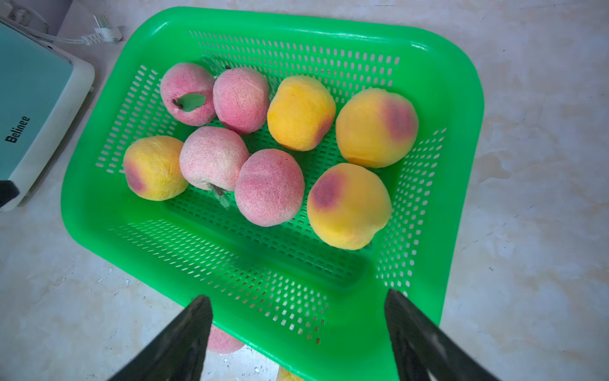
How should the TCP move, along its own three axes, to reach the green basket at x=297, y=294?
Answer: Left 1 mm, then down 102 mm, then forward 84 mm
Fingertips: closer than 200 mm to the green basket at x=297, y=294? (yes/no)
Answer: Yes
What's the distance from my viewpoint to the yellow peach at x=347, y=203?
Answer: Approximately 182 mm
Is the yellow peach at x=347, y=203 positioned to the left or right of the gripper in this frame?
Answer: Right
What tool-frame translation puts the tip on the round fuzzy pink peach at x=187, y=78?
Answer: Left 138 mm, then up 78 mm, then forward 226 mm
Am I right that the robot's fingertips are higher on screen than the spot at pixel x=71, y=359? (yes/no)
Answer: Yes
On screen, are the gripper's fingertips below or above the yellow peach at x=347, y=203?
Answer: Below
